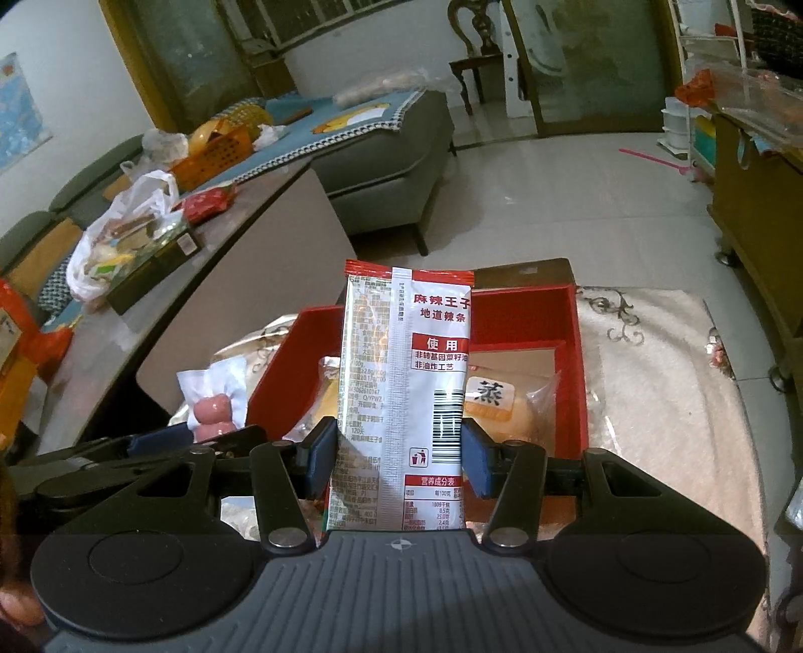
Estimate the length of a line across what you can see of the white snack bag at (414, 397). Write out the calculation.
True size: about 4.8 cm
Endpoints: (339, 395), (463, 399)
Apparent size = sqrt((463 - 339)^2 + (399 - 395)^2) = 124 px
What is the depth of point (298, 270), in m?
0.719
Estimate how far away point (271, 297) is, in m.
0.641
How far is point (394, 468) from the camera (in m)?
0.133
